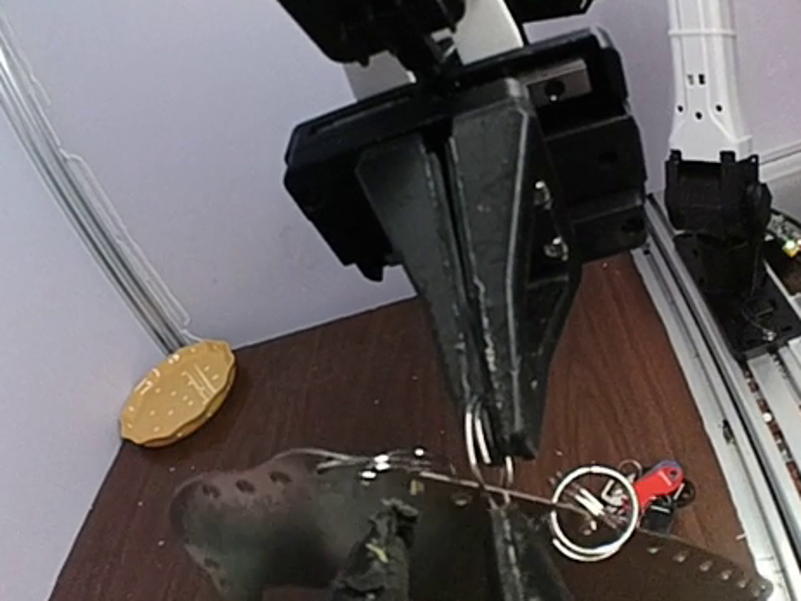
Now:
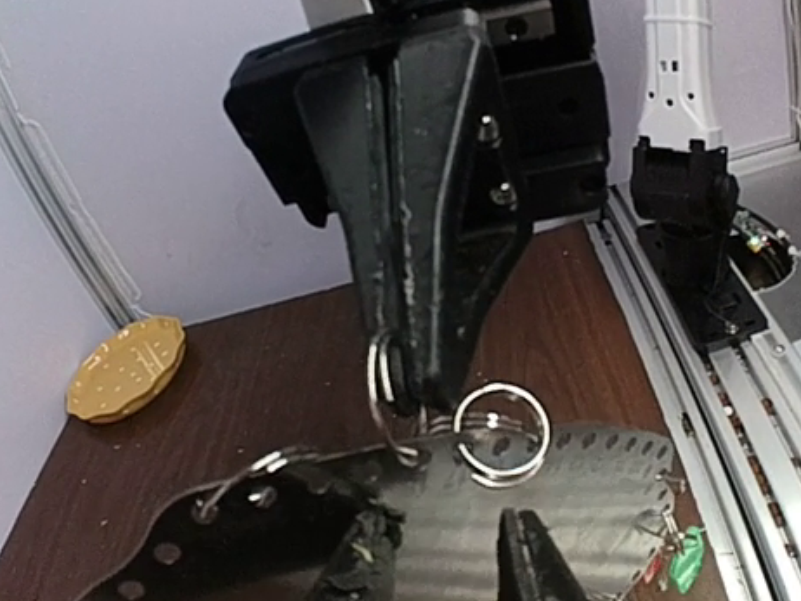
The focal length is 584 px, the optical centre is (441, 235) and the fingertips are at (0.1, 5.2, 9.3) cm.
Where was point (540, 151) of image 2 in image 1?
[583, 198]
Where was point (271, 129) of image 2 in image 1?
[331, 201]
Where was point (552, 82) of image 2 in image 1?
[591, 137]
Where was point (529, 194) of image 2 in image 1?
[577, 242]
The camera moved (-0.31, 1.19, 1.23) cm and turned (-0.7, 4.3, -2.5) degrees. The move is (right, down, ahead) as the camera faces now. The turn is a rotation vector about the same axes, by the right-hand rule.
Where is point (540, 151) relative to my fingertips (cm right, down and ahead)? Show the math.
Same point in image 1: (583, 198)
Lens distortion: small
Without the rotation = (583, 198) rotated by (0.7, -4.3, 2.5) degrees = (539, 197)
Disparity in y = 197 - 151 = 46 px
Pixels from centre = 197 - 235 = -38 px
Depth = (focal length × move down - pixels from centre × move ahead) / disparity = (584 × 1.19 - (-38) × 1.23) / 46 = (694.96 - (-46.74)) / 46 = 741.7 / 46 = 16.1 cm
Right of the camera = (x - centre x) × depth / focal length = (540 - 441) × 16.1 / 584 = 2.7 cm
Down from the camera = (y - centre y) × depth / focal length = (151 - 235) × 16.1 / 584 = -2.3 cm
Offset = (right, down, depth) - fingertips = (2.7, -2.3, 16.1) - (0.1, 5.2, 9.3) = (2.6, -7.5, 6.8) cm
Between the fingers? no
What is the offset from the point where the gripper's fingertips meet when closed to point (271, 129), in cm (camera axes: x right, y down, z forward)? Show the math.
Same point in image 1: (331, 201)
Lens distortion: too large to triangulate
Depth ≈ 14.8 cm
Right of the camera ≈ -4.5 cm
Down from the camera ≈ -2.8 cm
Offset = (right, down, depth) - fingertips = (-4.5, -2.8, 14.8) - (0.1, 5.2, 9.3) = (-4.6, -8.0, 5.5) cm
Between the fingers? no
